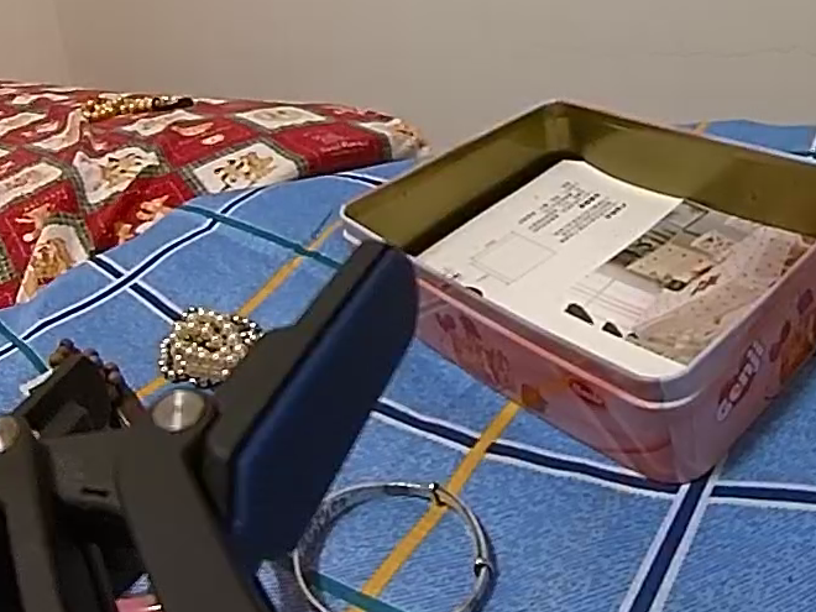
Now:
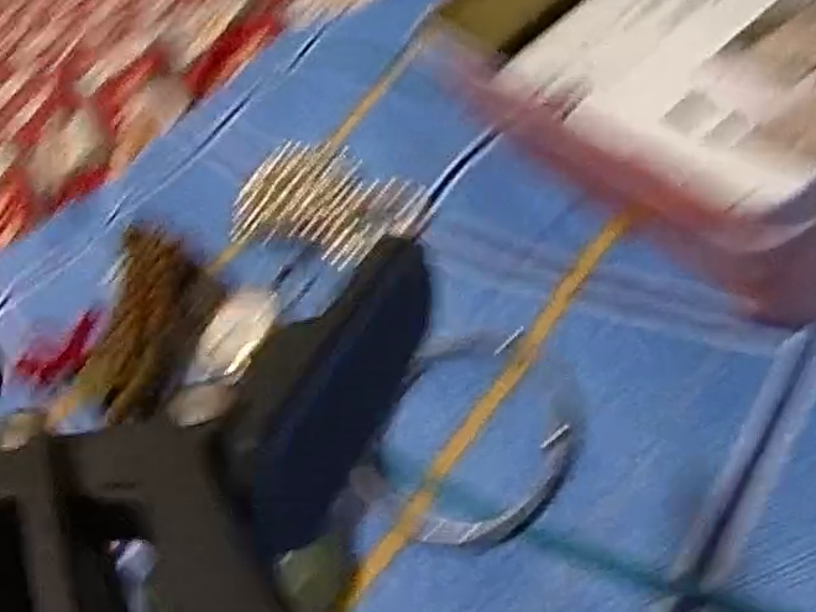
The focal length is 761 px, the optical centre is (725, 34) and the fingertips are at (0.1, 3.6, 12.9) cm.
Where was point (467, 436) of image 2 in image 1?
[395, 564]
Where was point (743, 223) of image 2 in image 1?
[642, 387]
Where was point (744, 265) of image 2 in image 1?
[640, 427]
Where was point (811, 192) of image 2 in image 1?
[695, 371]
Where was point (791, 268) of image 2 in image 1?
[677, 435]
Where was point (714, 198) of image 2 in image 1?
[614, 370]
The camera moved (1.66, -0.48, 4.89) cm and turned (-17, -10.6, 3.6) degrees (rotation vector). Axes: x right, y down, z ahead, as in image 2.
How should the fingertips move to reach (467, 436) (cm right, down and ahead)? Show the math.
Same point in image 1: (395, 564)
Lens distortion: too large to triangulate
Depth by eye ≈ 17.8 cm
Right of the camera ≈ -7.0 cm
Down from the camera ≈ 11.0 cm
Offset = (right, down, depth) - fingertips = (-7.0, 11.0, 17.8) - (0.1, 3.6, 12.9) = (-7.1, 7.4, 4.9) cm
Between the fingers? no
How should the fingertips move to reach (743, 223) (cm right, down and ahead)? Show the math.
Same point in image 1: (642, 387)
Lens distortion: too large to triangulate
Depth by eye ≈ 17.8 cm
Right of the camera = (x - centre x) * depth / focal length = (743 - 725) * 17.8 / 761 = 0.4 cm
Down from the camera = (y - centre y) * depth / focal length = (223 - 34) * 17.8 / 761 = 4.4 cm
Offset = (right, down, depth) - fingertips = (0.4, 4.4, 17.8) - (0.1, 3.6, 12.9) = (0.3, 0.8, 4.9) cm
Between the fingers? no
